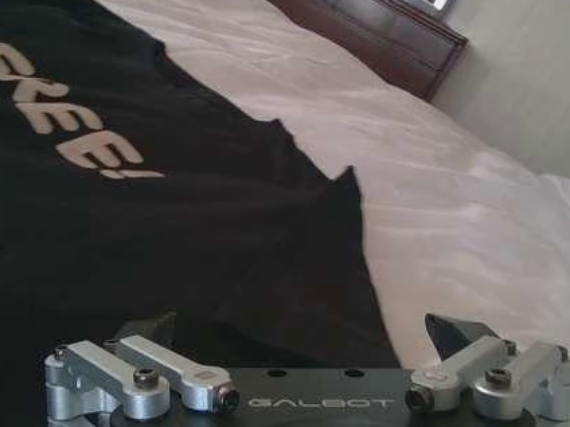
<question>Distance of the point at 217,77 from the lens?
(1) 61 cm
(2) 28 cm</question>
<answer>(1) 61 cm</answer>
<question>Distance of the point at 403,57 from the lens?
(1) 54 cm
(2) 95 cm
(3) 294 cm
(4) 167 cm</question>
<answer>(3) 294 cm</answer>
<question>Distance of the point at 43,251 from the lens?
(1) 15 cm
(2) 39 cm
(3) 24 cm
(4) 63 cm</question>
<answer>(3) 24 cm</answer>
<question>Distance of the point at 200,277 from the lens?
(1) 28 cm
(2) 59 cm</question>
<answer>(1) 28 cm</answer>
